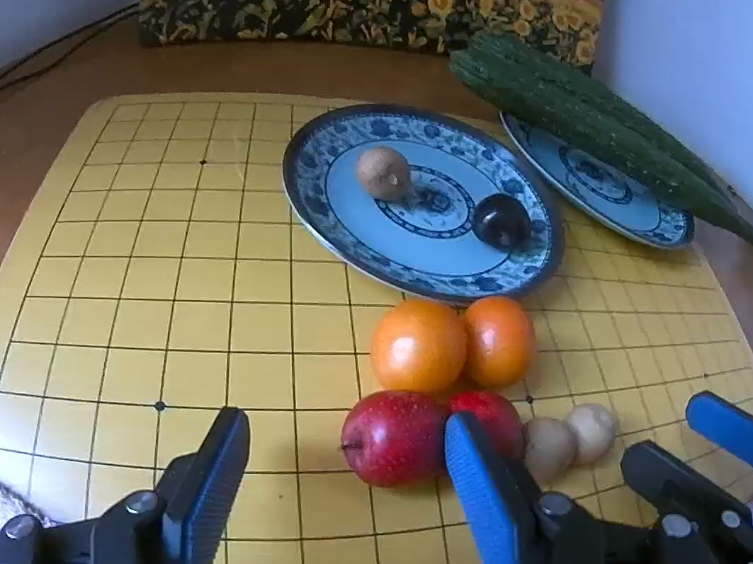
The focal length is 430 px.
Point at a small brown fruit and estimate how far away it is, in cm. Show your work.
Position in the image: (380, 169)
Edge pixels: (355, 173), (409, 173)
Apparent size = 409 - 355 = 54 px
Actual size ~ 2.6 cm
Depth = focal length * actual size / apparent size = 430 * 2.6 / 54 = 20.7 cm
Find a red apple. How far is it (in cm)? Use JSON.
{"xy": [392, 441], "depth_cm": 11.7}
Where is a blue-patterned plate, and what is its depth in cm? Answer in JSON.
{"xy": [419, 246], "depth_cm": 19.6}
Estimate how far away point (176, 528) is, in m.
0.068
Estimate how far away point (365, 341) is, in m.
0.168
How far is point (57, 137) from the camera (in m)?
0.219
